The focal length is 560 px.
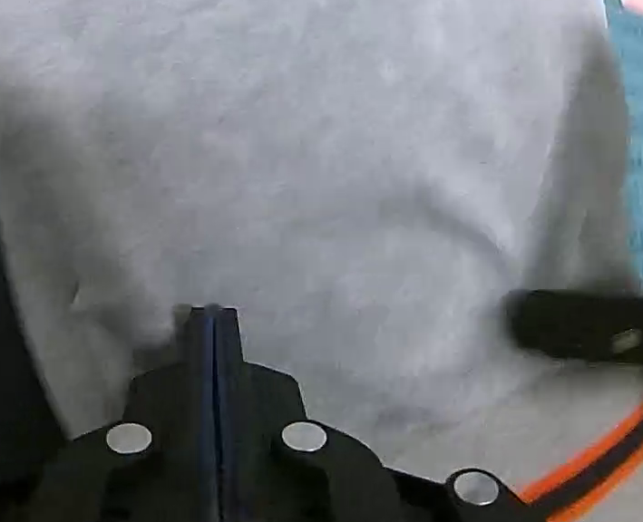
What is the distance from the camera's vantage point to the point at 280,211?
143 millimetres

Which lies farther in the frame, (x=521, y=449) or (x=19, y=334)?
(x=521, y=449)

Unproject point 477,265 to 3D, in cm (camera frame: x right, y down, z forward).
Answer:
(5.0, 0.2, 17.3)

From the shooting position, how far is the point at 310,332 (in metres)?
0.147

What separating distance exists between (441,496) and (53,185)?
10.5 cm

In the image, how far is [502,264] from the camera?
0.179m

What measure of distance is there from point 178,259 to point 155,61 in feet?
0.167

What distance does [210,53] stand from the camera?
5.35 inches

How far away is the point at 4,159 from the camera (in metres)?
0.115

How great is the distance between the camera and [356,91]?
0.153 metres

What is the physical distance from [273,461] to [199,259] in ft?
0.213

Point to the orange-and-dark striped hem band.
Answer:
(590, 465)

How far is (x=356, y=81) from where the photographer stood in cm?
15.4

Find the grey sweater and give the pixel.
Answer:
(259, 16)

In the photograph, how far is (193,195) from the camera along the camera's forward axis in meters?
0.133

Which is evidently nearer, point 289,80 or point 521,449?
point 289,80

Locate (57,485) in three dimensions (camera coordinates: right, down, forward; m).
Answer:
(-0.034, 0.032, 0.066)

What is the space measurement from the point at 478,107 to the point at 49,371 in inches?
5.89

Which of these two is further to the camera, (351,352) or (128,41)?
(351,352)
